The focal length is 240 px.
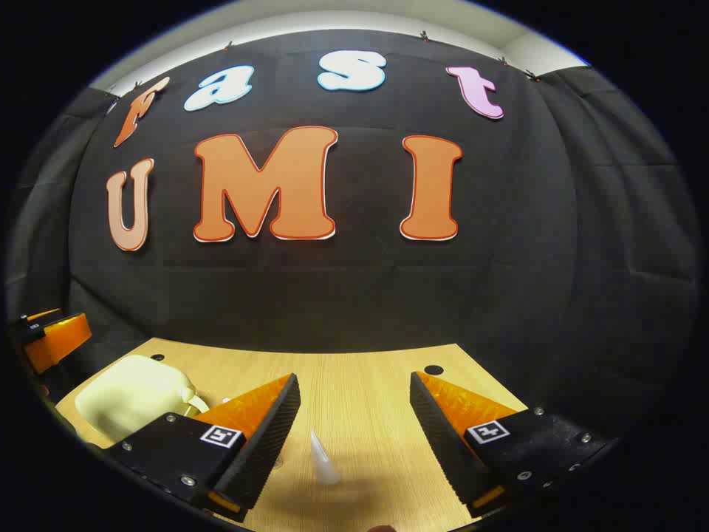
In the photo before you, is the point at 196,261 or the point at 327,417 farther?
the point at 196,261

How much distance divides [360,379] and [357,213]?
45.7 cm

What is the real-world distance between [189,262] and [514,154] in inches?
40.38

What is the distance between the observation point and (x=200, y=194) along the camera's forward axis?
1.532 ft

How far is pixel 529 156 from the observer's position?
53.3 centimetres

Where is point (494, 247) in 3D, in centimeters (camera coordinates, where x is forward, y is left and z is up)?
(60.9, -41.2, 6.5)

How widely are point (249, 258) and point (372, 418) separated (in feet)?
1.626

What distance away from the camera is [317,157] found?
0.478m

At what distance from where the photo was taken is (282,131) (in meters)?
0.451

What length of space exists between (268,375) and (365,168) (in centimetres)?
62.9

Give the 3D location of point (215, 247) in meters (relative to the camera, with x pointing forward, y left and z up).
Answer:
(0.517, 0.347, 0.056)

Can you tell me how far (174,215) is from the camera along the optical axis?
0.473 metres

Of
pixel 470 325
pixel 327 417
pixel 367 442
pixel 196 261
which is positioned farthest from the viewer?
pixel 470 325

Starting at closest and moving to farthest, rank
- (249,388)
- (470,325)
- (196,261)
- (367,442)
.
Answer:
(367,442), (249,388), (196,261), (470,325)

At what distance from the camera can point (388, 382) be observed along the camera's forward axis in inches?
20.01

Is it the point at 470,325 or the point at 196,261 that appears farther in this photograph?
the point at 470,325

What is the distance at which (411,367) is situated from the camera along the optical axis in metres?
0.569

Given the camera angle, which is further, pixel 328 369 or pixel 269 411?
pixel 328 369

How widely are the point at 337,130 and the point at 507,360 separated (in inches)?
36.96

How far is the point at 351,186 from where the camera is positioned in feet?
1.683

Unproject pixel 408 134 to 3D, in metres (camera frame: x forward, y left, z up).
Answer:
(0.493, -0.134, 0.369)

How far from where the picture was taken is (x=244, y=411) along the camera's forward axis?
0.086 m

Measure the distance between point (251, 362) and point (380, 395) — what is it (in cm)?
37.6
